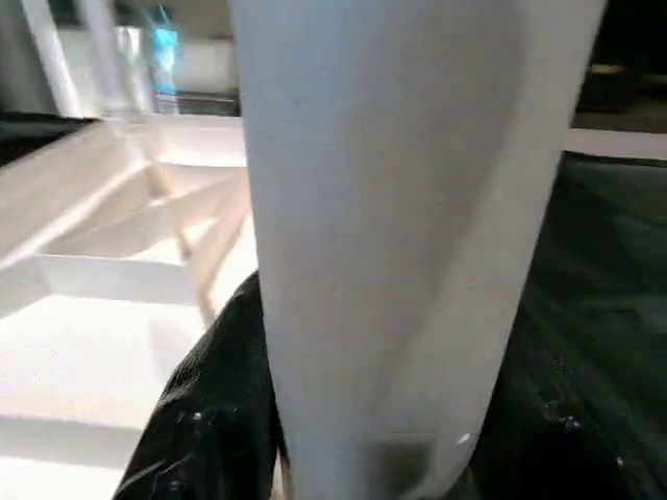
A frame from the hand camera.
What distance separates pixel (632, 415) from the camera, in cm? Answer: 22.3 cm
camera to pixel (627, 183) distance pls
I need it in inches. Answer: 19.1 in
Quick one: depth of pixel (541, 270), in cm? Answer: 33.4 cm
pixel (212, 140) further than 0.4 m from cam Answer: yes
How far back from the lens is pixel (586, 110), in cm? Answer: 91.0 cm
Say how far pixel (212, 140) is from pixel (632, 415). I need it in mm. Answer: 484 mm
